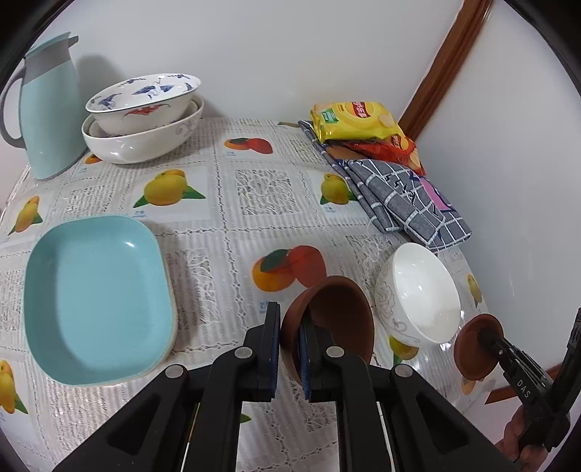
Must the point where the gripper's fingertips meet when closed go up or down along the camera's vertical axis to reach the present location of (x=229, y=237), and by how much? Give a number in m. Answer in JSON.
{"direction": "up", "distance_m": 0.051}

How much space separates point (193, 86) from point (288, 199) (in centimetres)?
23.6

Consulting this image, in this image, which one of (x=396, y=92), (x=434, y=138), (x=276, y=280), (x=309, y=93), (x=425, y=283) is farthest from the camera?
(x=434, y=138)

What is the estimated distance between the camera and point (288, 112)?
0.44m

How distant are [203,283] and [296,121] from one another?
44.5 cm

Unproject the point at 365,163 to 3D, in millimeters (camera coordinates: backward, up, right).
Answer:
(-339, 150, 133)

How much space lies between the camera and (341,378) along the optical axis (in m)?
0.06

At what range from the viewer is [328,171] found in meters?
0.36

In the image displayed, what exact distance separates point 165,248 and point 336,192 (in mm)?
257

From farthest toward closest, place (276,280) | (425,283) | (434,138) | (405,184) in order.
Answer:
(434,138)
(405,184)
(425,283)
(276,280)

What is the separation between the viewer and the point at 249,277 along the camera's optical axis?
0.706ft

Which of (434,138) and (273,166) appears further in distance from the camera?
(434,138)

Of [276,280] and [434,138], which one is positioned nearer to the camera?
[276,280]

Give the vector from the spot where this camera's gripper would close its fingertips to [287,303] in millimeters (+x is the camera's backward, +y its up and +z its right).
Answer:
(-84, -14, 0)

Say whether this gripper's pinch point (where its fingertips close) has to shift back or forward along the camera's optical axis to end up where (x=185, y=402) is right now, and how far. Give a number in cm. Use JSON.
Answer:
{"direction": "back", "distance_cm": 7.4}

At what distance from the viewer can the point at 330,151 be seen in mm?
391

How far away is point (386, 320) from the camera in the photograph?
202 mm

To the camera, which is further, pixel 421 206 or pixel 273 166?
pixel 421 206

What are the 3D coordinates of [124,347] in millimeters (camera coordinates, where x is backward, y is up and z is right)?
(-137, -79, -135)

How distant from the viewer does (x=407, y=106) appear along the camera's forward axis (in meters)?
0.50

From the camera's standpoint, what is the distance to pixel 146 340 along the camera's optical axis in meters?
0.15

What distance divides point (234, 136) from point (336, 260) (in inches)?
10.95

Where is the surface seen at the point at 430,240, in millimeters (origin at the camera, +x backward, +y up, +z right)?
(-254, 16, 192)

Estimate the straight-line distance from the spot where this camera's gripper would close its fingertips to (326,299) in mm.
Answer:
28

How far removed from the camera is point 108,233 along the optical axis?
162 mm

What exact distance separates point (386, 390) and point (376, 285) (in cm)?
17.9

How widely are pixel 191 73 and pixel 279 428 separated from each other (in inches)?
20.85
